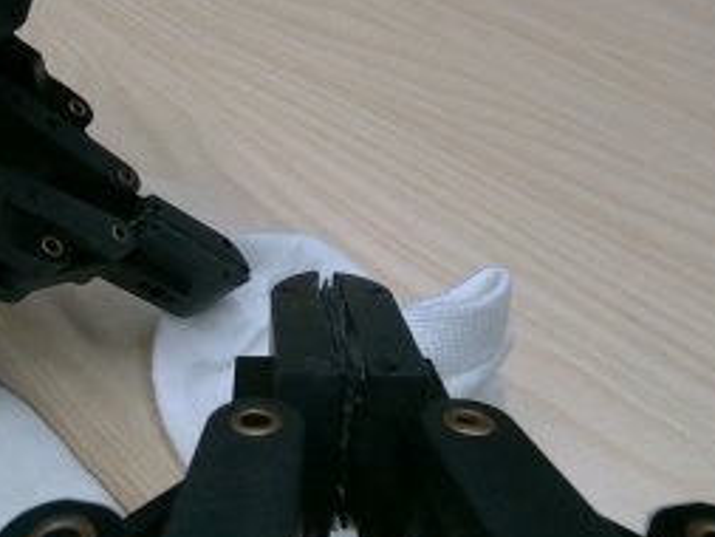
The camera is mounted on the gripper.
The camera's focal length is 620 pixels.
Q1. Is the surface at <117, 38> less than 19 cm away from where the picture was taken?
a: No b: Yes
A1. a: No

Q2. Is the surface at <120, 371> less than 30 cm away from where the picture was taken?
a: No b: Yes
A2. b: Yes

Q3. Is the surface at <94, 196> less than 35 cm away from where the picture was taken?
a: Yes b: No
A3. a: Yes

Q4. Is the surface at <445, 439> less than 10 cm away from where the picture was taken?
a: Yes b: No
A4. a: Yes

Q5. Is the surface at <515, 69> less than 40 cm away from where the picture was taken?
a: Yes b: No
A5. a: Yes

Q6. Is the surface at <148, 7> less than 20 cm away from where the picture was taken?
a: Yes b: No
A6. b: No

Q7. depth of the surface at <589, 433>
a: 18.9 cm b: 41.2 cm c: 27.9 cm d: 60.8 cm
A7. a: 18.9 cm

